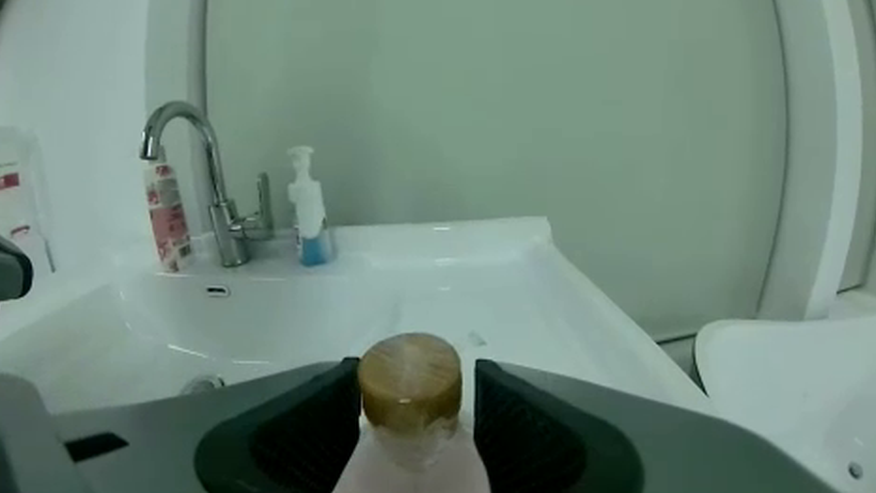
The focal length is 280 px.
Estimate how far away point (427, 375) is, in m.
0.086
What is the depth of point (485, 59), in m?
0.497
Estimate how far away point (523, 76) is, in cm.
49.3
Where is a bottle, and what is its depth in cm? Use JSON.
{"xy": [312, 238], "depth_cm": 37.7}
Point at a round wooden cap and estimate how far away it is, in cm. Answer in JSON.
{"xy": [397, 399], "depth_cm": 7.9}
